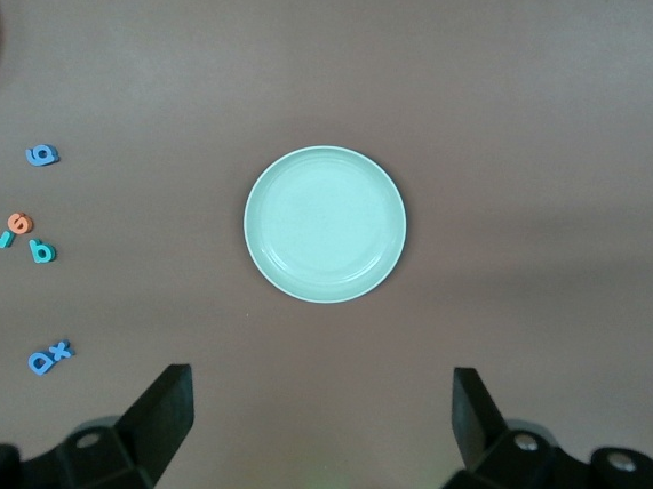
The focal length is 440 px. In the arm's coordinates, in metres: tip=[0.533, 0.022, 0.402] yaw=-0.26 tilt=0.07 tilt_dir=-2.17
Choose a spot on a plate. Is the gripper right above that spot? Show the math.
Plate: pixel (324, 214)
Going straight down, the gripper lands at: (351, 207)
Offset right in the picture: about -0.034 m
Offset up in the picture: about -0.008 m
Picture right, in the arm's axes = (cos(yaw), sin(yaw)) = (cos(-0.26), sin(-0.26)) = (0.966, -0.257)
Picture up, in the arm's axes = (-sin(yaw), cos(yaw)) = (0.257, 0.966)
Move = offset right * picture right + offset up * picture up = -0.034 * (0.966, -0.257) + (-0.008) * (0.257, 0.966) = (-0.035, 0.001) m
New position = tip + move = (0.533, 0.022) + (-0.035, 0.001) = (0.498, 0.023) m
Distance to move = sqrt((-0.035)^2 + 0.001^2) = 0.035 m
Lined up (within 0.02 m)? 0.035 >= 0.02, so no
